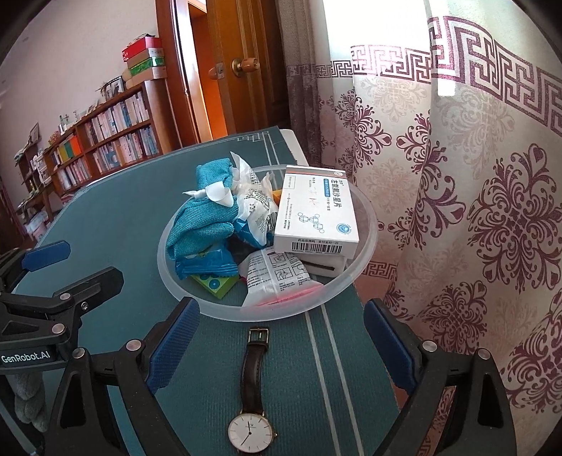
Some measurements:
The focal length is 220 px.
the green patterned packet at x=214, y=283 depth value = 18 centimeters
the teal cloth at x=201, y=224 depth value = 15 centimeters
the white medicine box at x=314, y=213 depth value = 17 centimeters
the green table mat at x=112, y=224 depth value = 33 centimeters
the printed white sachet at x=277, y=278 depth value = 16 centimeters
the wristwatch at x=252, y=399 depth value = 11 centimeters
